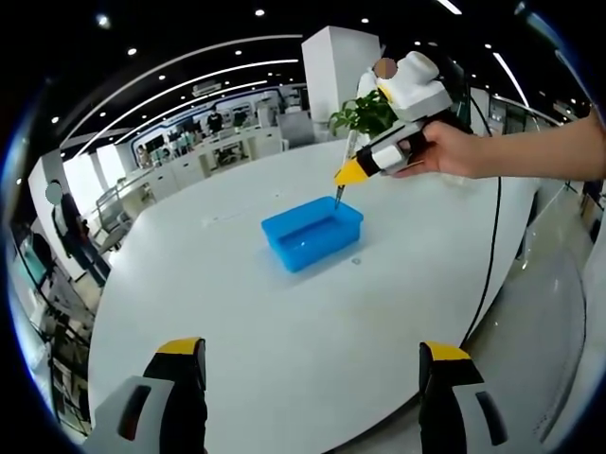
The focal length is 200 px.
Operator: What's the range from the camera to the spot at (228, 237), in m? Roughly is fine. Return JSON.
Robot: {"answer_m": 0.47}
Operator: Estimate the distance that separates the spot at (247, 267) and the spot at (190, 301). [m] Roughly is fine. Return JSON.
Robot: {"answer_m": 0.14}
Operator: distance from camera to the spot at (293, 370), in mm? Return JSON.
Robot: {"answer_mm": 222}
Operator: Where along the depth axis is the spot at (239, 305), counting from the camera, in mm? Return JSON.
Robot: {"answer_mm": 311}
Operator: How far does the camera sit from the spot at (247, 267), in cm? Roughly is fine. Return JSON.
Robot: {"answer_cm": 38}
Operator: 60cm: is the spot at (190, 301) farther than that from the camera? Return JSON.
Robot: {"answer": false}
